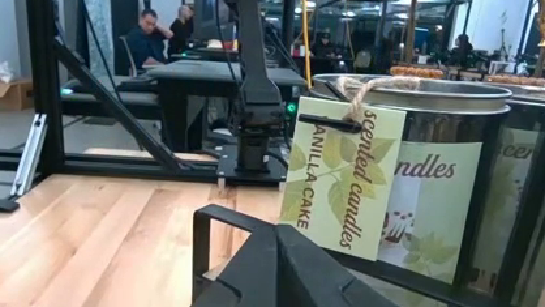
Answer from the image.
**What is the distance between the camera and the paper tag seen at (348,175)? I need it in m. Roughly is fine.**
Approximately 0.15m.

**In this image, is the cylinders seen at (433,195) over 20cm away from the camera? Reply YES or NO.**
NO

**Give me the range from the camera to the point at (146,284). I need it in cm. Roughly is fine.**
About 43cm from the camera.

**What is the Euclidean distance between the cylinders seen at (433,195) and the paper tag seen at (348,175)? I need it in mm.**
I get 31mm.

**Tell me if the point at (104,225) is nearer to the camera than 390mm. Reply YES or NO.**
NO

